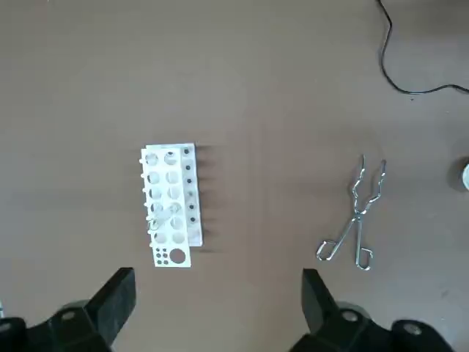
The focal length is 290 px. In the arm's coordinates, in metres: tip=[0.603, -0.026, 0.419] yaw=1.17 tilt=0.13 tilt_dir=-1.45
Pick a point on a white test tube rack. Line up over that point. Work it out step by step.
White test tube rack: pixel (170, 204)
Going straight down, the gripper lands at: (258, 165)
Gap right in the image ≈ -0.150 m
Gap up in the image ≈ -0.057 m
Image right, in the arm's axes = (cos(yaw), sin(yaw)) = (cos(1.17), sin(1.17)) = (0.390, 0.921)
Image up, in the arm's axes = (-sin(yaw), cos(yaw)) = (-0.921, 0.390)
Move = gap right × image right + gap up × image up = -0.150 × (0.390, 0.921) + (-0.057) × (-0.921, 0.390) = (-0.006, -0.160) m
Target = tip + move = (0.603, -0.026) + (-0.006, -0.160) = (0.597, -0.186) m
Distance to move = √((-0.006)² + (-0.160)²) = 0.160 m
Lined up to begin with (within 0.02 m)? 0.160 ≥ 0.02, so no
